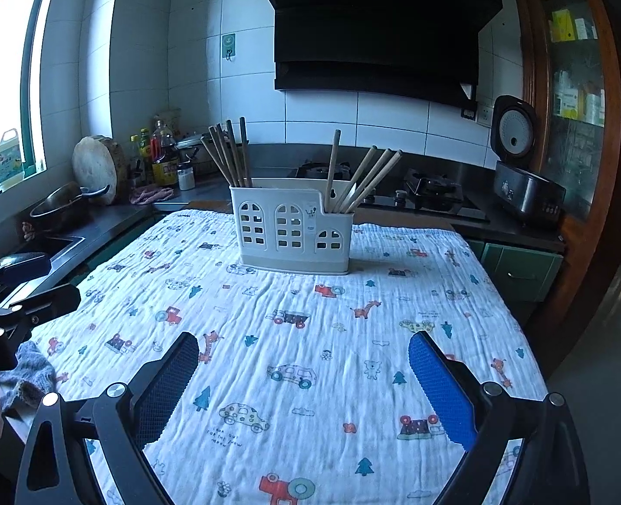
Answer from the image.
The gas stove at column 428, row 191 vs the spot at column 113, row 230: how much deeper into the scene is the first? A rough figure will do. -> Around 0.23 metres
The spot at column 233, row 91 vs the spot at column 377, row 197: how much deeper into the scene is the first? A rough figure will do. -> Around 0.23 metres
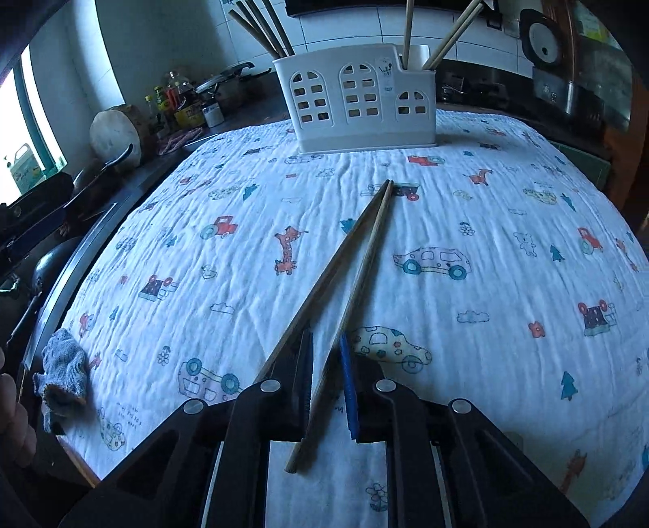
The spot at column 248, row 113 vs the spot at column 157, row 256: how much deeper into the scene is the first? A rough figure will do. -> Around 0.48 metres
